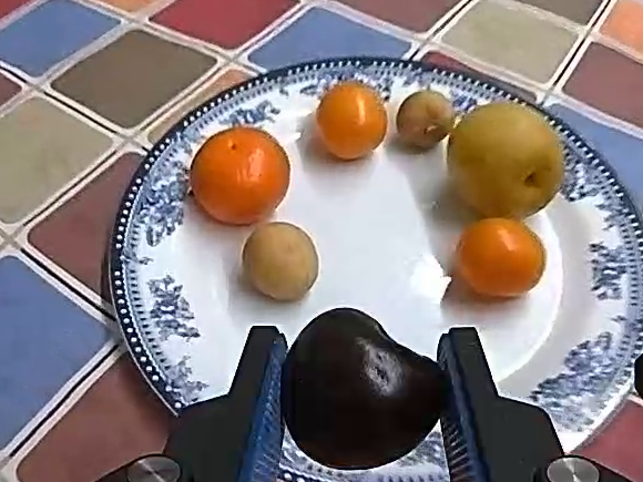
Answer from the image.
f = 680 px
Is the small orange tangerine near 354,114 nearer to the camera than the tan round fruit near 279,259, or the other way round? the tan round fruit
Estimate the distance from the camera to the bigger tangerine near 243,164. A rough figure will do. approx. 259mm
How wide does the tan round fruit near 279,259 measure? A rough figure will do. approx. 28mm
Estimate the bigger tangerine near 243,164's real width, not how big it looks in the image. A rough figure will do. approx. 39mm
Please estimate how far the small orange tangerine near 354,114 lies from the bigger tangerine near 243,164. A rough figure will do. approx. 58mm
